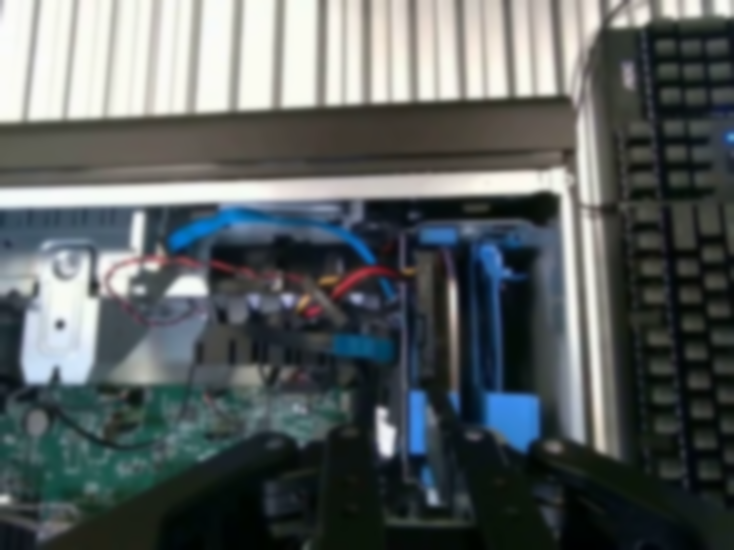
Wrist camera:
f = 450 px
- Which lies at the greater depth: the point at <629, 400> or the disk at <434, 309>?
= point at <629, 400>
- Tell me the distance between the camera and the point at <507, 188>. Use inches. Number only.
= 7.6
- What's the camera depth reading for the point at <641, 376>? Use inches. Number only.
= 12.4
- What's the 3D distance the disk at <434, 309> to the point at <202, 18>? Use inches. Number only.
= 15.2
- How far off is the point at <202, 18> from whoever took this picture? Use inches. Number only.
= 16.7
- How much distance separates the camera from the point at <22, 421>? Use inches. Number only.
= 14.1
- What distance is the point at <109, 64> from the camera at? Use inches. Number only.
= 16.6
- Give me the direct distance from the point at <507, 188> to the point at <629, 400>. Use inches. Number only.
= 8.9
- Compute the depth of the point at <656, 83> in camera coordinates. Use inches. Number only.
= 13.2
